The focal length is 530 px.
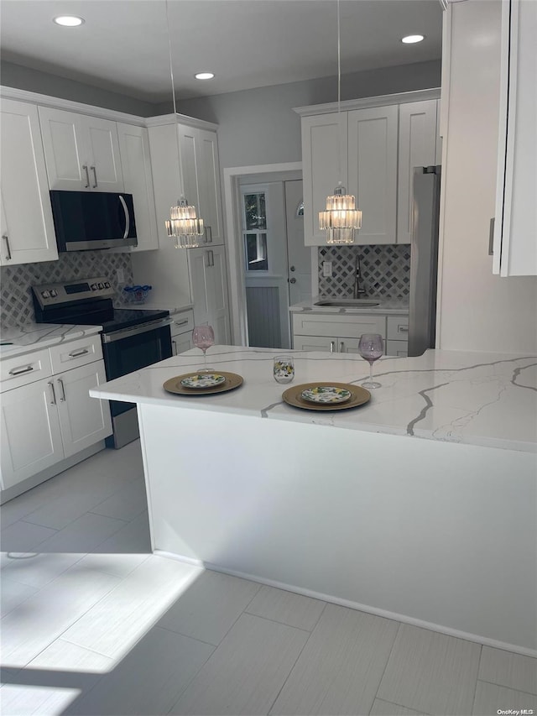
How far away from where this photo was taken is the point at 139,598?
7.51 ft

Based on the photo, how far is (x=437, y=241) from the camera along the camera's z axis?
290 cm

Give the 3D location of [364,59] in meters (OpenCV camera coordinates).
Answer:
(0.73, -2.27, 4.03)

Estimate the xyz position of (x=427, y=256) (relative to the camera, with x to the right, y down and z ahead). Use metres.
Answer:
(0.87, -0.56, 2.91)

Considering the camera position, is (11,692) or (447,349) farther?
(447,349)

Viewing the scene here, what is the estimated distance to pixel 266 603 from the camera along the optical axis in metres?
2.21

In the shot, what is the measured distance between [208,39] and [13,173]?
150 cm

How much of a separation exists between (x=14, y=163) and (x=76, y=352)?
1250mm

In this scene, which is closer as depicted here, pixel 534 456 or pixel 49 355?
pixel 534 456

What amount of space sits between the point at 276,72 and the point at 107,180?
1.61m

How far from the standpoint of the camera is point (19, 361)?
3.13m

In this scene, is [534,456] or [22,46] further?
[22,46]

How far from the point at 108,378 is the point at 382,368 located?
2.18 m

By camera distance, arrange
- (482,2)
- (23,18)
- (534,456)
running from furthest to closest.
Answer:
(23,18) > (482,2) > (534,456)

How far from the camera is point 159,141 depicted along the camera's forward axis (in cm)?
449

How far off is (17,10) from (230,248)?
272cm

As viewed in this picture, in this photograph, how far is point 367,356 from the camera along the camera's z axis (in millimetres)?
2076

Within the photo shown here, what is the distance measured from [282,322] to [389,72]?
8.80ft

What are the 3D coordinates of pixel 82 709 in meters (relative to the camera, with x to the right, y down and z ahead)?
(-0.62, 1.17, 1.76)

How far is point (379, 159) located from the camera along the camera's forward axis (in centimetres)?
414

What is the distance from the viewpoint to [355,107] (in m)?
4.13

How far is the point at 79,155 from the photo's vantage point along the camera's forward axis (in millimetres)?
3822

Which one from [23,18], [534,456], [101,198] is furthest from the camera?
[101,198]
